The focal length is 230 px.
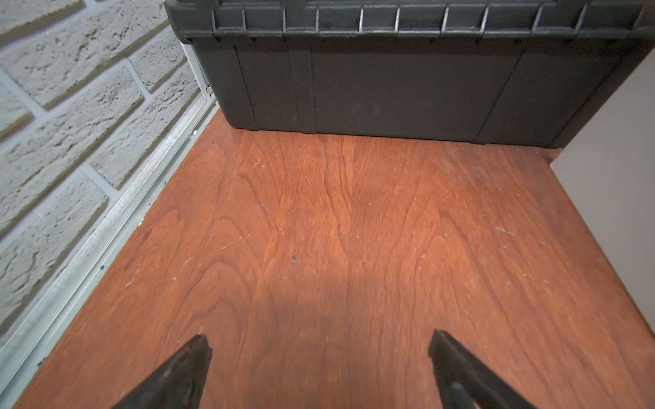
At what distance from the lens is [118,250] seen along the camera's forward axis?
0.23 meters

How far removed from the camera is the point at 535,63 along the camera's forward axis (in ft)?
0.55

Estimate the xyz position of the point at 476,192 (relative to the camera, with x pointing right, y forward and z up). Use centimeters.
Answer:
(13.9, 20.8, 1.3)

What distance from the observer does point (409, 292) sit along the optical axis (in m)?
0.16

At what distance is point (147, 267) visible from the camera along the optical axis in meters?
0.18

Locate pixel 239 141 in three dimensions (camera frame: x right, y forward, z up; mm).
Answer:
(-98, 266, 73)

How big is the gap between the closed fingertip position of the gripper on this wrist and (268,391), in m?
0.07

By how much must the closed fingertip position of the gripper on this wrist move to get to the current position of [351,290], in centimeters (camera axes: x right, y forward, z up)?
(2.0, 6.9, -0.5)

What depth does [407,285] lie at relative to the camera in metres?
0.16

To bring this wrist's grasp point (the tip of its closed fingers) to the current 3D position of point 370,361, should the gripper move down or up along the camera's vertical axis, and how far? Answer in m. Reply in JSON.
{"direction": "down", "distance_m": 0.036}

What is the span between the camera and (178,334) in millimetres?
154

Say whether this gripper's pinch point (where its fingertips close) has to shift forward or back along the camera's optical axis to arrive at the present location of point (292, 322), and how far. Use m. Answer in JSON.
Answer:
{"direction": "forward", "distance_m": 0.058}

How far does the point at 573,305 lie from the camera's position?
0.499ft

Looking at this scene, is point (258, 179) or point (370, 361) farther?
point (258, 179)

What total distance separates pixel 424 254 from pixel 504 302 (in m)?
0.06

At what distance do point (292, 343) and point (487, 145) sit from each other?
0.26 metres

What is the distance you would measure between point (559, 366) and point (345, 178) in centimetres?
18.6

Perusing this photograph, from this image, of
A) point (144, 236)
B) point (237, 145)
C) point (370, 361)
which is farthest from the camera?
point (237, 145)

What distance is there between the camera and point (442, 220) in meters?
0.19

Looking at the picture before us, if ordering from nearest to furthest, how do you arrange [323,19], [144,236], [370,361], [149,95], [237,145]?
[370,361]
[323,19]
[144,236]
[237,145]
[149,95]

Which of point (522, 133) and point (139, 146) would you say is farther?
point (139, 146)

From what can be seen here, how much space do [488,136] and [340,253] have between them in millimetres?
187

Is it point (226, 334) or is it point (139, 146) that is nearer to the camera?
point (226, 334)

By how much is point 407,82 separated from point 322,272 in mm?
165

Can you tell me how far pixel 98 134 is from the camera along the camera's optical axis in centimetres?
24.7

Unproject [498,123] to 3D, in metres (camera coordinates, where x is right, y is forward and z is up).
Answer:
(0.165, 0.216, 0.074)

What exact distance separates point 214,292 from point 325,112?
0.18m
